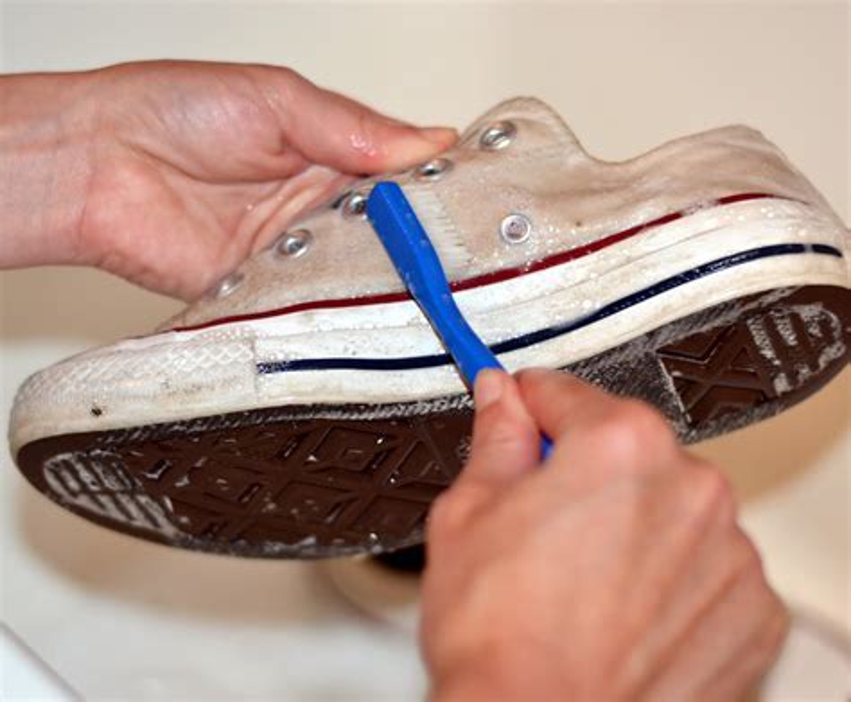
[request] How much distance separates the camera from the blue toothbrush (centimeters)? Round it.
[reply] Depth: 73 cm.
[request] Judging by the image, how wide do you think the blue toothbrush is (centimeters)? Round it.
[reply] Close to 1 cm.
